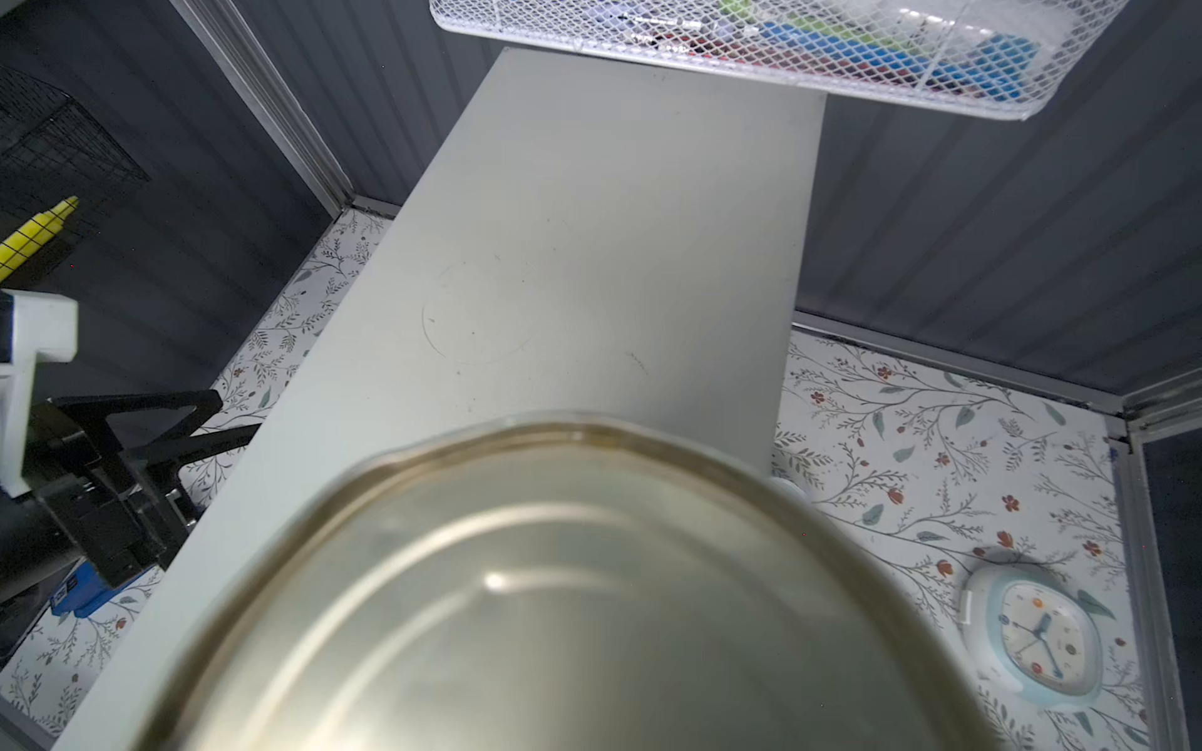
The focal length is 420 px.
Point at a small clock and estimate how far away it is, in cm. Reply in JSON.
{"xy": [1033, 643], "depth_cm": 38.7}
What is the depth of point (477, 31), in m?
0.299
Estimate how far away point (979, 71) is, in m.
0.227
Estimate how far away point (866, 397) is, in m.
0.526
